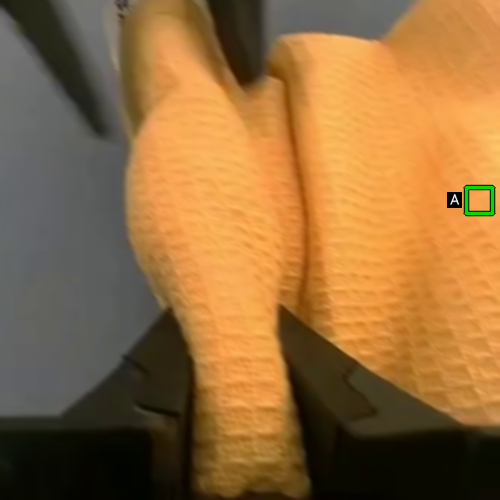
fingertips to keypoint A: Right by 5.6 centimeters, up by 2.5 centimeters, forward by 0.7 centimeters
